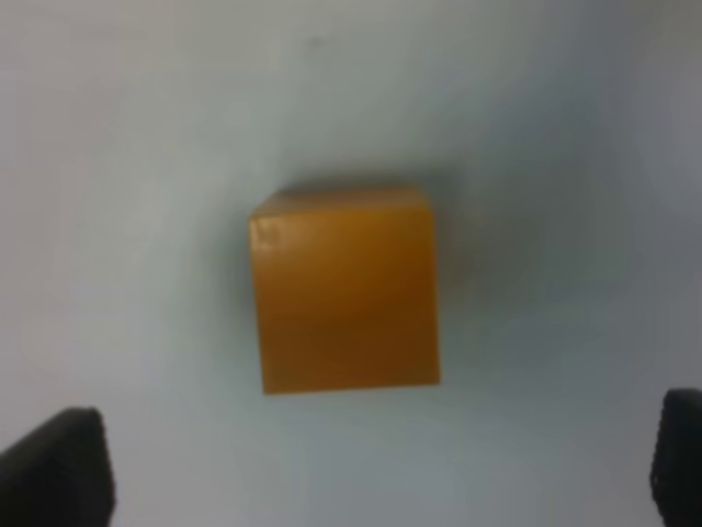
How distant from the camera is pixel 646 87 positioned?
167 mm

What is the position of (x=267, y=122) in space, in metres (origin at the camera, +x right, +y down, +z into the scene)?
(-0.021, -0.035, 0.166)

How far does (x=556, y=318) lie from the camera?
17.8 centimetres

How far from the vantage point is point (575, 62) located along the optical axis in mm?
165

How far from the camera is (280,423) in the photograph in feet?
0.595

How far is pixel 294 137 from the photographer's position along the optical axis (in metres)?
0.167

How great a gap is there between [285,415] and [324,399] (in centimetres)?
1.1

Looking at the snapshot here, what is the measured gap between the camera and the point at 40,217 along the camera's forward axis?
0.555 feet

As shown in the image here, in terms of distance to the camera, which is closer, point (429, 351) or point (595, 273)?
point (429, 351)

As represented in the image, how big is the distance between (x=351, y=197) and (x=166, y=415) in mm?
78

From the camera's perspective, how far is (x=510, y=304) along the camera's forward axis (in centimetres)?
17.8

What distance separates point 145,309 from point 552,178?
0.360 feet

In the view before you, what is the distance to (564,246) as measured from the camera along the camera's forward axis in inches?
6.87

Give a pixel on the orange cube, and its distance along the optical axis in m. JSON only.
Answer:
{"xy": [346, 290], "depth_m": 0.142}

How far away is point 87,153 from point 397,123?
3.04 inches

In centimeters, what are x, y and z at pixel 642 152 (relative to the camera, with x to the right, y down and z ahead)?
(7.3, -2.8, 17.0)

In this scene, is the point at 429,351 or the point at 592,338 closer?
the point at 429,351
